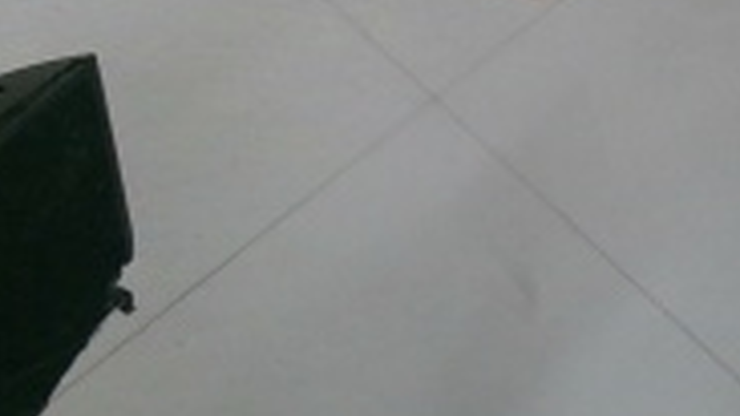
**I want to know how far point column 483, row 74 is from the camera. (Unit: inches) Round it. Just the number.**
8

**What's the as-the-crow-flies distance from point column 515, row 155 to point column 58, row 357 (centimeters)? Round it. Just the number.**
13

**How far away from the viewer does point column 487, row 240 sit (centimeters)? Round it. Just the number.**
19

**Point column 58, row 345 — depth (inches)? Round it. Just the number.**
3

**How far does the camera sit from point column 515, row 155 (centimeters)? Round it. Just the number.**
20

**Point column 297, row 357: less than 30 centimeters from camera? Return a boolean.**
true

